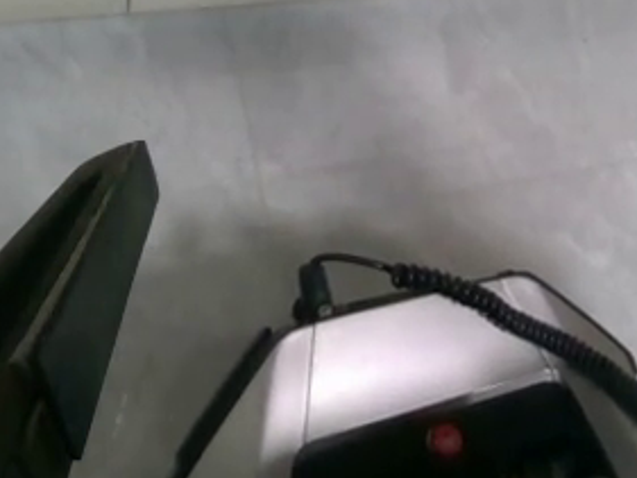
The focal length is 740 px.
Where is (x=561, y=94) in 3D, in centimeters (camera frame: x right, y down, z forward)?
(33.9, -20.2, 99.3)

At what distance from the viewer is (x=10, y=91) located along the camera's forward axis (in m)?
0.782

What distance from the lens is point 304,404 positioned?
587 mm

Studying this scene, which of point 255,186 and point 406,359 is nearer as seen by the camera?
point 406,359

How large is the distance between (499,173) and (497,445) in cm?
42.0

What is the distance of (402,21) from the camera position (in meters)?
0.926

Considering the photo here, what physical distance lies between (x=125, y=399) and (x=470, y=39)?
0.610m

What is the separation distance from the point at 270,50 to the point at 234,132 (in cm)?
10.9

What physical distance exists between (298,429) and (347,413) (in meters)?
0.044

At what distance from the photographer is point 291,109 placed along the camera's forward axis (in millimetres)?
871

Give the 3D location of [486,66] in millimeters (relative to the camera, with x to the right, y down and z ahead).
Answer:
(225, -230, 959)

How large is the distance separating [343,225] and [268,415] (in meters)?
0.338

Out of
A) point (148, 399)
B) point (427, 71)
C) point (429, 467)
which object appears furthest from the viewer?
point (427, 71)

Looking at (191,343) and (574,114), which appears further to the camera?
(574,114)

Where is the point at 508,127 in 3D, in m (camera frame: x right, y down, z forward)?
(0.255, -0.148, 0.960)

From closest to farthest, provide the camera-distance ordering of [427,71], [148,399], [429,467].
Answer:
[429,467], [148,399], [427,71]

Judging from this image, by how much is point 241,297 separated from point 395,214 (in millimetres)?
213

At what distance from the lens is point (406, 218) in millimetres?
899

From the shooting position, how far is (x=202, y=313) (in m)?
0.811

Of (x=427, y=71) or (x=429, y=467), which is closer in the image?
(x=429, y=467)

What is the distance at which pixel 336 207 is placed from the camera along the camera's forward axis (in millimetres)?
874

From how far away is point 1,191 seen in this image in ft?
2.538

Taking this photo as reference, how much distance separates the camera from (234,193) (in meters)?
0.839
